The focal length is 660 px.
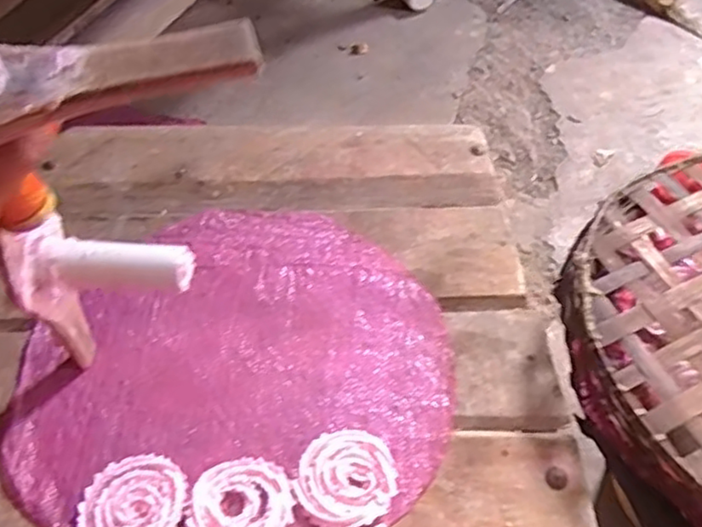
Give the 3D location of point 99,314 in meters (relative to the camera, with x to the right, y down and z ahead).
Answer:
(-0.227, 0.045, 0.607)

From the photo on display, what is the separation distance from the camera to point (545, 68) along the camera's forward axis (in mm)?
1401

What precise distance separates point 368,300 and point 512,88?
0.899m

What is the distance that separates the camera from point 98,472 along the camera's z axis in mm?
512

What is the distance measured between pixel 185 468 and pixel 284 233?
0.248m

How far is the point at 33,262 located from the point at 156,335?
15.9 centimetres

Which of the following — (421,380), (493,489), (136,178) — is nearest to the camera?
(493,489)

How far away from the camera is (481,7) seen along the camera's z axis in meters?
1.566

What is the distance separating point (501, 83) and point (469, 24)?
0.222 meters

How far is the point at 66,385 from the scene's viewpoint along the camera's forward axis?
0.563 m

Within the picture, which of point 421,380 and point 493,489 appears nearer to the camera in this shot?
point 493,489

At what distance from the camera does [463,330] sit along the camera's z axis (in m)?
0.606

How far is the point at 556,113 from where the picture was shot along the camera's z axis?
1298 mm

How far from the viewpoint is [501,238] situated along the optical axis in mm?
672

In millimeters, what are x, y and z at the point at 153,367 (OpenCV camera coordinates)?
(-168, 88, 575)

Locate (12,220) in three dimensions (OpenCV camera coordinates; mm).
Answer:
(-185, -24, 366)

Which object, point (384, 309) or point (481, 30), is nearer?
point (384, 309)

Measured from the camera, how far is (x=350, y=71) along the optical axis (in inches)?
53.76

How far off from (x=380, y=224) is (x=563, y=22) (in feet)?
3.625

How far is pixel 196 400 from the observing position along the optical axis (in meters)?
0.558

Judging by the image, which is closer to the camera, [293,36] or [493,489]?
[493,489]

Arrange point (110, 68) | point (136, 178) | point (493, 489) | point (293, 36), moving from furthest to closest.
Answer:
point (293, 36)
point (136, 178)
point (493, 489)
point (110, 68)

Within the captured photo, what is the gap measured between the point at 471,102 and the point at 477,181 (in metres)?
0.659
